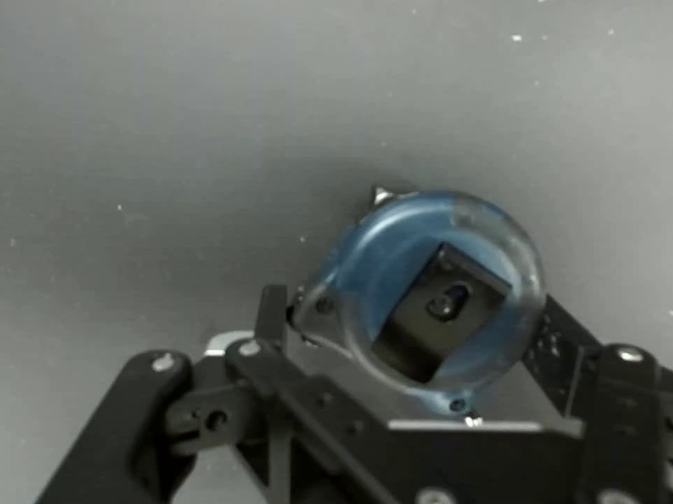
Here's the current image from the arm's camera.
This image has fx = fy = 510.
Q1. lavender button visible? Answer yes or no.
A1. no

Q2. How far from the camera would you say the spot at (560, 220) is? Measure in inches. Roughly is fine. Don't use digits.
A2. seven inches

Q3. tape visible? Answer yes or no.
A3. yes

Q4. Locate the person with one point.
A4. no person in view

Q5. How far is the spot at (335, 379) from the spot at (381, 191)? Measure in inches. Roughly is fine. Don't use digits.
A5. three inches

